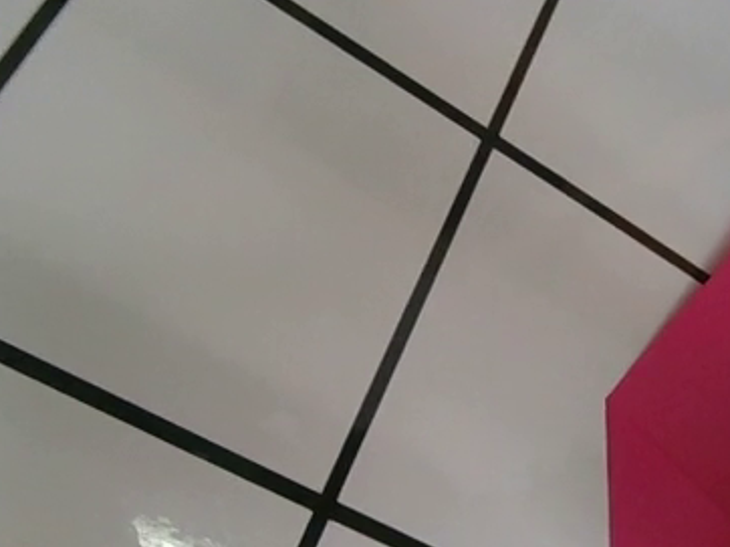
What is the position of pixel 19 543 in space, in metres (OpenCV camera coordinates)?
(-0.064, 0.050, 0.151)

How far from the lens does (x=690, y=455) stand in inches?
7.99

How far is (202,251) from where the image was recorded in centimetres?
17.4

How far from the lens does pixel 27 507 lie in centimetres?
15.2

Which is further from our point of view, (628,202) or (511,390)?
(628,202)

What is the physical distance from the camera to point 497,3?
0.708ft

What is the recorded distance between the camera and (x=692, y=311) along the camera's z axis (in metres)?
0.21

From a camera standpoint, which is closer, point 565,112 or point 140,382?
point 140,382

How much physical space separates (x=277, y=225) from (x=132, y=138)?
3.5cm

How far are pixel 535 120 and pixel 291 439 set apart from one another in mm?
105

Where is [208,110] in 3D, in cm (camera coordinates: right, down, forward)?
(-3.4, -3.6, 18.2)

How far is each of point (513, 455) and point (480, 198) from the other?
0.209 ft

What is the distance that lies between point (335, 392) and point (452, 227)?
5.1 centimetres

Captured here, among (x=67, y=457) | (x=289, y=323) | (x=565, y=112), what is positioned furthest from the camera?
(x=565, y=112)

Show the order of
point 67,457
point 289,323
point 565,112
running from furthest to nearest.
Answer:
1. point 565,112
2. point 289,323
3. point 67,457

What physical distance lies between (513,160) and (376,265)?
4.9cm

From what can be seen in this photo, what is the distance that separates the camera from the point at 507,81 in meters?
0.21

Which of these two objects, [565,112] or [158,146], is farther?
[565,112]

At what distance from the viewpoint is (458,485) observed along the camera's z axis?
18.1 centimetres

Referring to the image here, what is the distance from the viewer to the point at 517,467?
186mm

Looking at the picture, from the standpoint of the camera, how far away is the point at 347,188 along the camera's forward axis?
7.44 inches

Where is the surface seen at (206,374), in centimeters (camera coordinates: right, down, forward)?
(-3.3, 2.1, 16.9)

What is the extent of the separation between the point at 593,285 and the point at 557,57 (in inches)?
2.53
